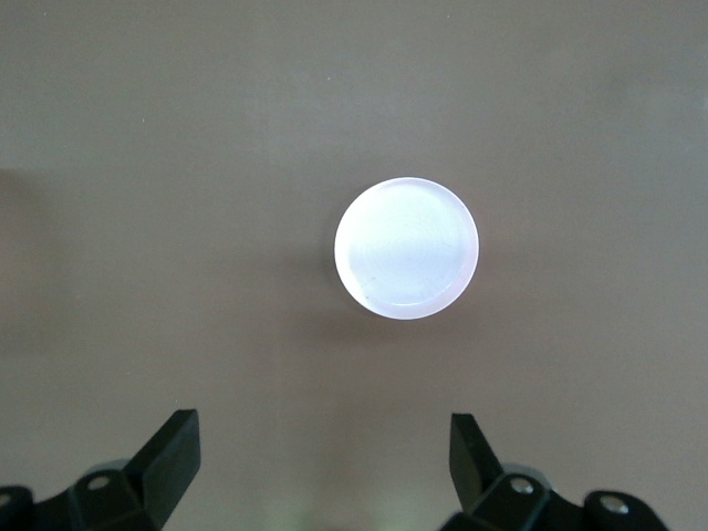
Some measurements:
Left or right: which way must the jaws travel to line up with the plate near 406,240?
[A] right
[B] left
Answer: [A] right
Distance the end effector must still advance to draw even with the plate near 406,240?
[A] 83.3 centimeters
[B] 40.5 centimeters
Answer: [B] 40.5 centimeters
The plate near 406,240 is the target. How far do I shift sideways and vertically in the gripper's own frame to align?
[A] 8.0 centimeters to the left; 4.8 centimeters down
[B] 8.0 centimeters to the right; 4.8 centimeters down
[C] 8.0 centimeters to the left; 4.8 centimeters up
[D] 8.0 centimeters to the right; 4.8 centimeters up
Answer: [D] 8.0 centimeters to the right; 4.8 centimeters up
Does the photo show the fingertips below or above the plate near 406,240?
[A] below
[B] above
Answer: [A] below
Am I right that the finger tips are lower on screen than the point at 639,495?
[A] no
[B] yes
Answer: [A] no
